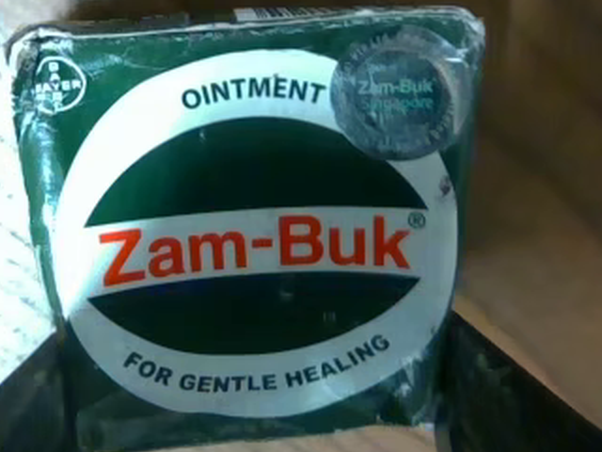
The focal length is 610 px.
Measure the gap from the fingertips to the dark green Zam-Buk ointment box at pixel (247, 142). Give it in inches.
1.5
